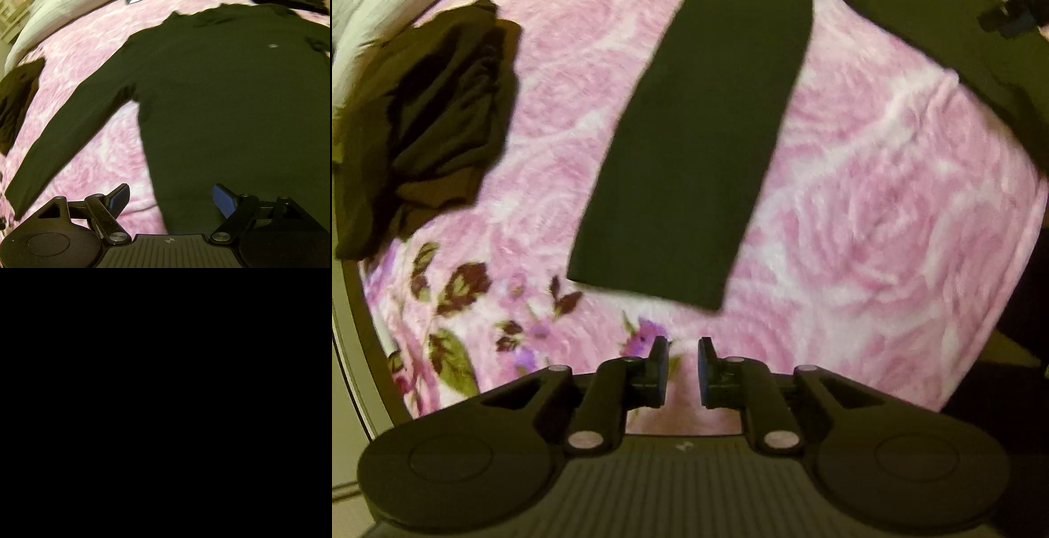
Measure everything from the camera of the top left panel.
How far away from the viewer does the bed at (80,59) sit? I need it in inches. Roughly 16.2 inches.
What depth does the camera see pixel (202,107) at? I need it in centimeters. Looks like 26.7 centimeters.
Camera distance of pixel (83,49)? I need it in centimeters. Close to 43.1 centimeters.
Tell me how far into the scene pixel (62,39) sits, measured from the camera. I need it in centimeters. About 51.2 centimeters.
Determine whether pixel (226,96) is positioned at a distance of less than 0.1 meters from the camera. No.
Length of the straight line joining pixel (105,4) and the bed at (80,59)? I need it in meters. Around 0.369 meters, point to point.
